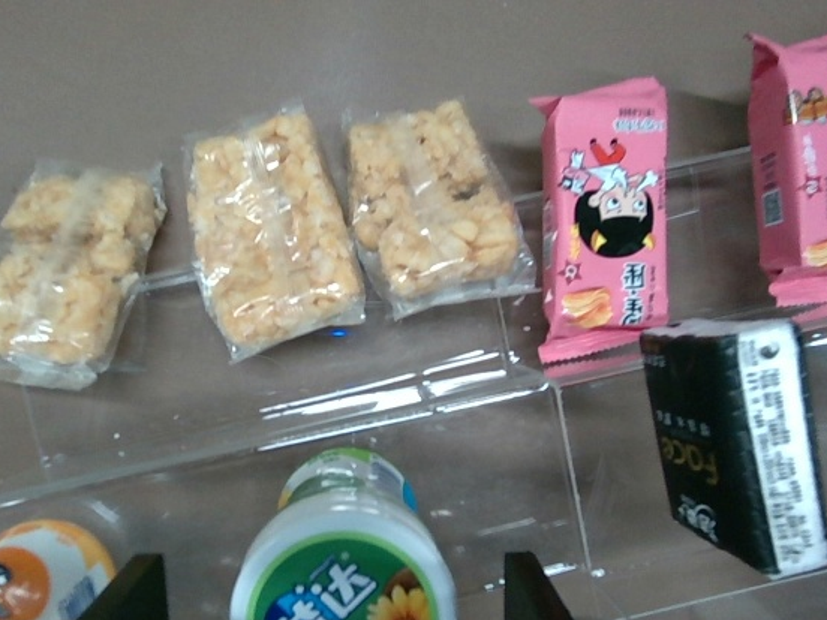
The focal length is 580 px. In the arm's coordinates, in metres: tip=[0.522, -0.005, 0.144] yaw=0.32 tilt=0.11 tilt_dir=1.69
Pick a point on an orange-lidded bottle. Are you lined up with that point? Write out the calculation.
Orange-lidded bottle: pixel (3, 592)
Spot straight below the gripper: (340, 558)
Gap right in the image: about -0.097 m
Gap up in the image: about -0.011 m
Image right, in the arm's axes = (cos(yaw), sin(yaw)) = (cos(0.32), sin(0.32)) = (0.949, 0.315)
Image up, in the arm's axes = (-sin(yaw), cos(yaw)) = (-0.315, 0.949)
Move = gap right * image right + gap up * image up = -0.097 * (0.949, 0.315) + (-0.011) * (-0.315, 0.949) = (-0.089, -0.041) m
New position = tip + move = (0.522, -0.005) + (-0.089, -0.041) = (0.433, -0.046) m
Distance to move = sqrt((-0.089)^2 + (-0.041)^2) = 0.098 m
Lined up (within 0.02 m)? 0.098 >= 0.02, so no
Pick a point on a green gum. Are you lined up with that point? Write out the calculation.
Green gum: pixel (343, 602)
Spot straight below the gripper: (340, 558)
Gap right in the image: about 0.002 m
Gap up in the image: about -0.005 m
Image right, in the arm's axes = (cos(yaw), sin(yaw)) = (cos(0.32), sin(0.32)) = (0.949, 0.315)
Image up, in the arm's axes = (-sin(yaw), cos(yaw)) = (-0.315, 0.949)
Move = gap right * image right + gap up * image up = 0.002 * (0.949, 0.315) + (-0.005) * (-0.315, 0.949) = (0.003, -0.004) m
New position = tip + move = (0.522, -0.005) + (0.003, -0.004) = (0.525, -0.009) m
Distance to move = sqrt(0.003^2 + (-0.004)^2) = 0.005 m
Lined up (within 0.02 m)? 0.005 < 0.02, so yes
